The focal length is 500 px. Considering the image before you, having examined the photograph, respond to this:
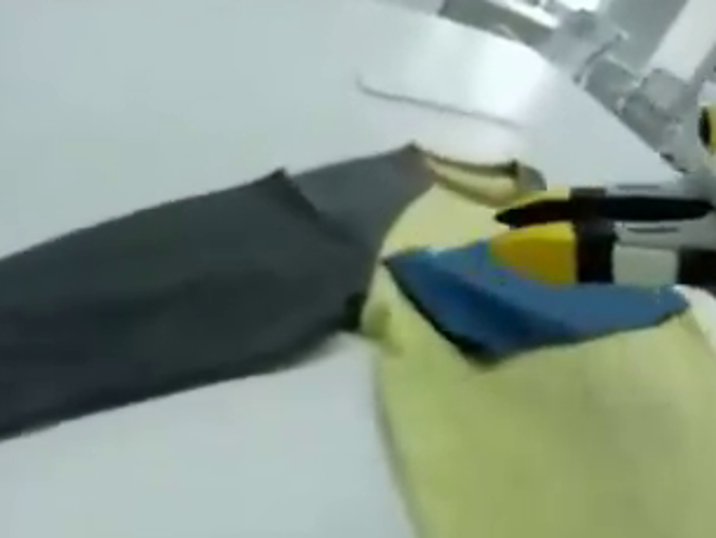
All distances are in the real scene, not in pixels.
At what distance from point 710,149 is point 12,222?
0.379 m

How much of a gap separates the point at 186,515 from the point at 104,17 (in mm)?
626

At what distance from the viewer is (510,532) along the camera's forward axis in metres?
0.192

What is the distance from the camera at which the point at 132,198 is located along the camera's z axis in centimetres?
28.5

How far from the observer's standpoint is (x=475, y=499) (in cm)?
20.1

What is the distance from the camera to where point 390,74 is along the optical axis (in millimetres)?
608

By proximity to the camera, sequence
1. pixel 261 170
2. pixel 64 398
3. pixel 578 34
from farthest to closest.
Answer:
pixel 578 34 > pixel 261 170 > pixel 64 398

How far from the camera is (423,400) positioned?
23.3 centimetres

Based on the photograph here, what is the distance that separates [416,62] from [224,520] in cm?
68.0

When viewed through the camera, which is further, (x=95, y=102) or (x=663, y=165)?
(x=663, y=165)

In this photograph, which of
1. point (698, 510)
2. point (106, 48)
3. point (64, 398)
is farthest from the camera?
point (106, 48)

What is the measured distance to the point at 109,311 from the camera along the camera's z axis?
8.62 inches

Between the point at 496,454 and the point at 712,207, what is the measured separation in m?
0.178

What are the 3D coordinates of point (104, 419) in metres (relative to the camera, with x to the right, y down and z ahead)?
(-0.106, 0.056, 0.180)

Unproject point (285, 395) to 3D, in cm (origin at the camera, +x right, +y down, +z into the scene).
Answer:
(-3.3, 5.6, 21.7)

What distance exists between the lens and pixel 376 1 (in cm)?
102.1

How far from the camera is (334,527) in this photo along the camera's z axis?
0.578ft

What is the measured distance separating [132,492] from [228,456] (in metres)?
0.043

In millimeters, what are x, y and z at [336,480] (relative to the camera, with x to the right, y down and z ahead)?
(-10, 86, 192)

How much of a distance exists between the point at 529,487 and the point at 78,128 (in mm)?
387

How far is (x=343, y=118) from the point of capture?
456 mm

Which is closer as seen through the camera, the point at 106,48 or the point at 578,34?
the point at 106,48

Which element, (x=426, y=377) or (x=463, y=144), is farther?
(x=463, y=144)
